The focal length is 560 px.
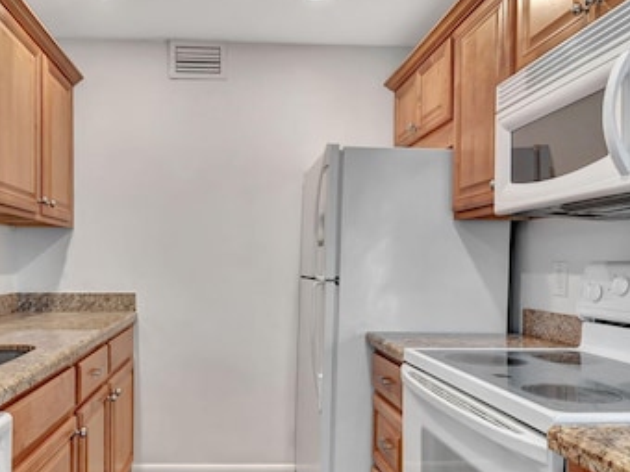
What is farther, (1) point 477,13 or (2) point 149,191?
(2) point 149,191

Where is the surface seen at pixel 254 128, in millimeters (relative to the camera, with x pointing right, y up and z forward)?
(-342, 580, 3045)

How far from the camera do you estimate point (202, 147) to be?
300cm

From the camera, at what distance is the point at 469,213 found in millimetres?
2200

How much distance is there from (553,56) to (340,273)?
103 centimetres

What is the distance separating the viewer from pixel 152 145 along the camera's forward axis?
2964 mm

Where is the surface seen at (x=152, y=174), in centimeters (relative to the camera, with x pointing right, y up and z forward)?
(-89, 33, 296)

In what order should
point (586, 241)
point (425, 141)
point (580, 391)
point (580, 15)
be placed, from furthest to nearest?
point (425, 141)
point (586, 241)
point (580, 15)
point (580, 391)

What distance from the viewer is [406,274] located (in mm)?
2265

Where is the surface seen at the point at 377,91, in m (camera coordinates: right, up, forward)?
(0.32, 0.78, 3.15)

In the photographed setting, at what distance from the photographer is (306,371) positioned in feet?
8.50

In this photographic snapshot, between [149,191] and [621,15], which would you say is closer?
[621,15]

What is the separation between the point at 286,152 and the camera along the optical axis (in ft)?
10.0

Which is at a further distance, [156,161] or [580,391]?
[156,161]

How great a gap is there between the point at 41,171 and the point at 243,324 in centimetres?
129

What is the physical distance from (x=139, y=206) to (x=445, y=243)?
1611 mm

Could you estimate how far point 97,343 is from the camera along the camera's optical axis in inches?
79.1

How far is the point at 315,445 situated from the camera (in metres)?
2.32

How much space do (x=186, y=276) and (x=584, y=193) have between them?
80.5 inches

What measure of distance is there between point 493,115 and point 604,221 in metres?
0.50

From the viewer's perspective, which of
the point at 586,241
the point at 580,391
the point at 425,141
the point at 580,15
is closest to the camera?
the point at 580,391

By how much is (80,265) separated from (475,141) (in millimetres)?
2047

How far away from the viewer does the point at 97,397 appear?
2.03m
